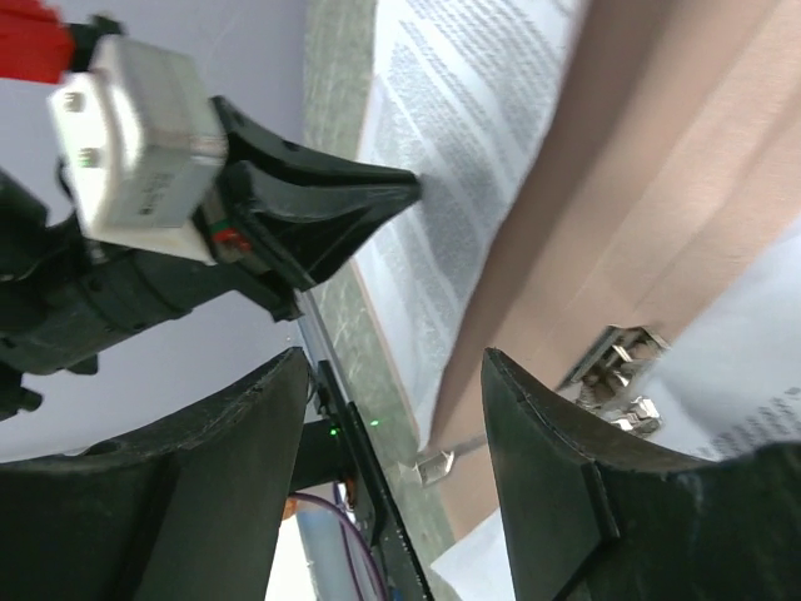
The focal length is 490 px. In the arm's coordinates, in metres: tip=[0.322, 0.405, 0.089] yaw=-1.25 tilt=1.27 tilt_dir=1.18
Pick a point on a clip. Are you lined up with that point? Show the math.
Clip: at (613, 369)
Where the gripper would land if lowered straight down: (576, 335)
Offset right in the picture ≈ 0.020 m
Offset up in the picture ≈ -0.007 m
Picture right, in the arm's axes = (cos(yaw), sin(yaw)) = (cos(-1.25), sin(-1.25)) = (0.315, -0.949)
Picture up, in the arm's axes = (-sin(yaw), cos(yaw)) = (0.949, 0.315)
Move = offset right × picture right + offset up × picture up = 0.020 × (0.315, -0.949) + (-0.007) × (0.949, 0.315) = (0.000, -0.021) m
Target = tip + move = (0.322, 0.405) + (0.000, -0.021) = (0.322, 0.384) m
Distance to move = √(0.000² + (-0.021)²) = 0.021 m
Lined up (within 0.02 m)? 0.021 ≥ 0.02, so no
